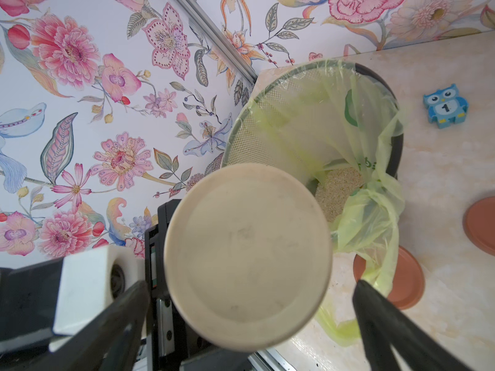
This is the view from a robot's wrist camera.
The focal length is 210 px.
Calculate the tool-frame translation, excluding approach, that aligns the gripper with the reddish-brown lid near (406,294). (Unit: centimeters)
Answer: right 19.9 centimeters and down 15.5 centimeters
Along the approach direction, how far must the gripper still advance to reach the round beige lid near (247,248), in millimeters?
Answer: 14 millimeters
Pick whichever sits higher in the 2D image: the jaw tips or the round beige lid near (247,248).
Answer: the round beige lid near (247,248)
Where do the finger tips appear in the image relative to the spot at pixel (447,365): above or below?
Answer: above
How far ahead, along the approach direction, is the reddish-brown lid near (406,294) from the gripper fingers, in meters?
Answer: 0.114 meters
